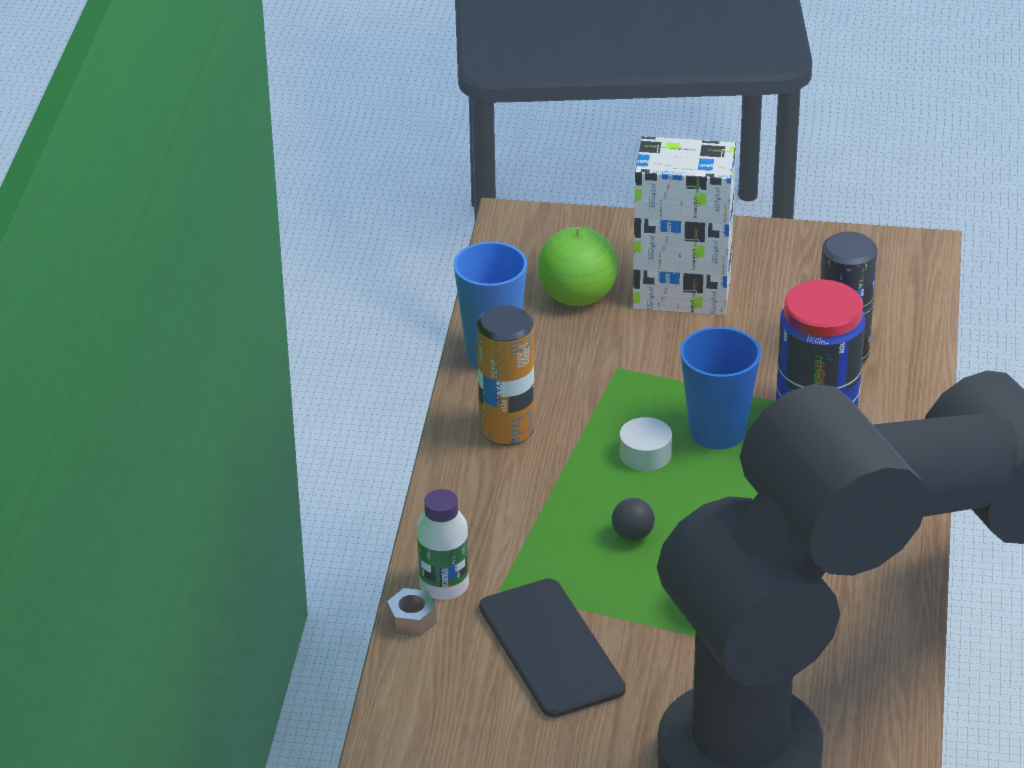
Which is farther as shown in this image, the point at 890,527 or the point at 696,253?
the point at 696,253

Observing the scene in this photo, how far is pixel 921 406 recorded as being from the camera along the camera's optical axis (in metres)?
2.94

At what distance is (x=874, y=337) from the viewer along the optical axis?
3.03 m

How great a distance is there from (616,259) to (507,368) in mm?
266

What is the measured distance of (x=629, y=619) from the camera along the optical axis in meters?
2.71

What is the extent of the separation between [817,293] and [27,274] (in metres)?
0.84

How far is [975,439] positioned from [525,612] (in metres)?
0.44

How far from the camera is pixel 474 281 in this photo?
2.99 m

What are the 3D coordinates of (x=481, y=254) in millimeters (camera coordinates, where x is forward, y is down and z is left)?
(2974, -127, 30)

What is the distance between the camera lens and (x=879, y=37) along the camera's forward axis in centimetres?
465.4

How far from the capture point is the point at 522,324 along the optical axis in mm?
2834

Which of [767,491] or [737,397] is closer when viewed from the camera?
[767,491]

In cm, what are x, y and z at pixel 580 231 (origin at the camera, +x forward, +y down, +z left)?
(305.1, -15.3, -6.9)

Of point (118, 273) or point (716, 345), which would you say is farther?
point (716, 345)

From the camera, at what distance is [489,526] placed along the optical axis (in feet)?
9.24

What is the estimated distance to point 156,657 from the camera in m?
2.87

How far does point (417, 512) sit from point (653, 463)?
229 millimetres
